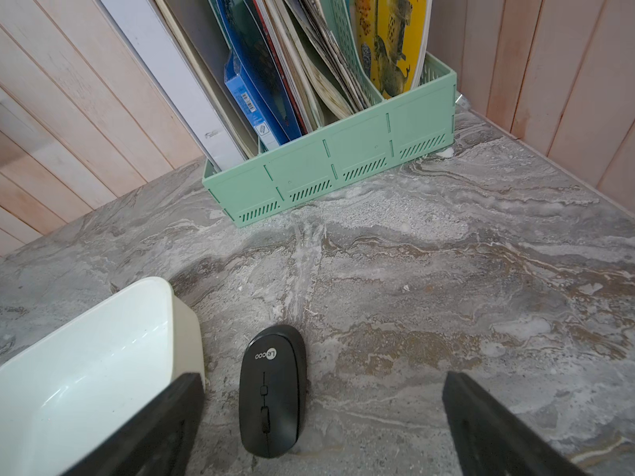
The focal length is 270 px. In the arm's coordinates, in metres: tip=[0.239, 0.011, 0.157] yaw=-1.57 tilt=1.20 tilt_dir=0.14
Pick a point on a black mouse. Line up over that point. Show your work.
Black mouse: at (273, 371)
Spot straight below the gripper: (394, 438)
Error right in the picture ~ -0.092 m
Error up in the picture ~ 0.044 m
Picture right, in the arm's axes = (cos(yaw), sin(yaw)) = (cos(-1.57), sin(-1.57)) = (0.001, -1.000)
Picture up, in the arm's axes = (-sin(yaw), cos(yaw)) = (1.000, 0.001)
Move = error right * picture right + error up * picture up = -0.092 * (0.001, -1.000) + 0.044 * (1.000, 0.001) = (0.044, 0.092) m
New position = tip + move = (0.239, 0.011) + (0.044, 0.092) = (0.283, 0.103) m
Distance to move = sqrt(0.044**2 + 0.092**2) = 0.102 m
Lined up before moving (within 0.02 m)? 0.102 >= 0.02, so no
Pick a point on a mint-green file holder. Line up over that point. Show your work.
Mint-green file holder: at (405, 127)
Spot straight below the gripper: (394, 438)
Error right in the picture ~ 0.070 m
Error up in the picture ~ 0.291 m
Picture right, in the arm's axes = (cos(yaw), sin(yaw)) = (cos(-1.57), sin(-1.57)) = (0.001, -1.000)
Picture up, in the arm's axes = (-sin(yaw), cos(yaw)) = (1.000, 0.001)
Move = error right * picture right + error up * picture up = 0.070 * (0.001, -1.000) + 0.291 * (1.000, 0.001) = (0.291, -0.070) m
New position = tip + move = (0.239, 0.011) + (0.291, -0.070) = (0.530, -0.059) m
Distance to move = sqrt(0.291**2 + (-0.070)**2) = 0.299 m
Lined up before moving (within 0.02 m)? 0.299 >= 0.02, so no
